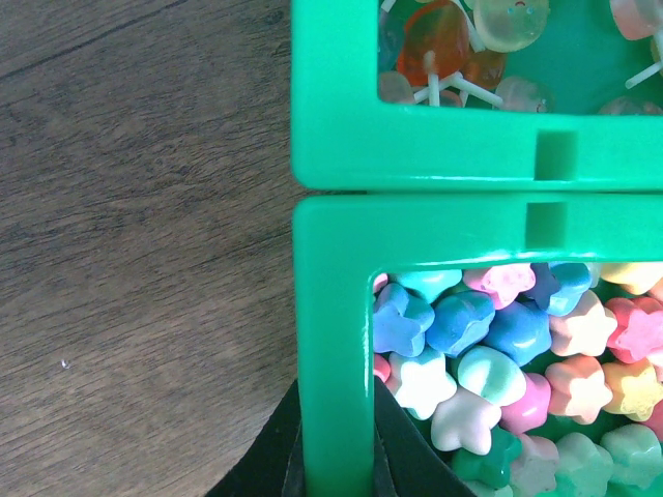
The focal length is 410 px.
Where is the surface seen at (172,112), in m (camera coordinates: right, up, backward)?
(-0.048, 0.041, -0.118)

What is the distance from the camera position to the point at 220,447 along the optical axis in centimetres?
13.4

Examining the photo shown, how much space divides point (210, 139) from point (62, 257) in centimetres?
5.5

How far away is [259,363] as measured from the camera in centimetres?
13.3

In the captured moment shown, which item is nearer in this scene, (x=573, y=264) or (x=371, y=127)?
(x=371, y=127)

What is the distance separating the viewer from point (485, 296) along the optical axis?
12.5 cm

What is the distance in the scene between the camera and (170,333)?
4.96 inches

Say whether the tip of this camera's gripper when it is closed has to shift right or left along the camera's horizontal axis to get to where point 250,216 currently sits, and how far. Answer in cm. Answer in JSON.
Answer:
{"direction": "left", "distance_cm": 2.7}

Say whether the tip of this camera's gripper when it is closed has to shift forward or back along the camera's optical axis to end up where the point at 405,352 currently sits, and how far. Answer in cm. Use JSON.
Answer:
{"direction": "forward", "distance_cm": 2.7}

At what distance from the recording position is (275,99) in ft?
0.404

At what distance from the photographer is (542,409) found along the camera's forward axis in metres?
0.135

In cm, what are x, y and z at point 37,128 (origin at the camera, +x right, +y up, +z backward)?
(-8.3, 3.4, -11.2)

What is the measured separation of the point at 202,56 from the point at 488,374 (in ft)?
0.427

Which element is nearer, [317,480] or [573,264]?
[317,480]

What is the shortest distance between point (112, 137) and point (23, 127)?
0.023 metres

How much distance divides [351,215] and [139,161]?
0.093 m

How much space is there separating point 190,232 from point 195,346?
0.036 meters

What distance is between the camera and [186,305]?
0.413 feet

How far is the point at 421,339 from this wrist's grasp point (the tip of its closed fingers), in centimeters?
3.7

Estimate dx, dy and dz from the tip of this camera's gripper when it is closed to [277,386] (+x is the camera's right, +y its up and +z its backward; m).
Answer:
(-0.020, -0.010, -0.040)

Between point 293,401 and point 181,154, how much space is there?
81mm

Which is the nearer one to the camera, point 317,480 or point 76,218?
point 317,480

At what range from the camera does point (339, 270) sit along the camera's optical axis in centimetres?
5.2

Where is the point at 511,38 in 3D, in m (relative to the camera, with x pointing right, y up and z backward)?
(0.051, 0.062, -0.117)

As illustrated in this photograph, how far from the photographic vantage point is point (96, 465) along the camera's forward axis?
0.127 meters
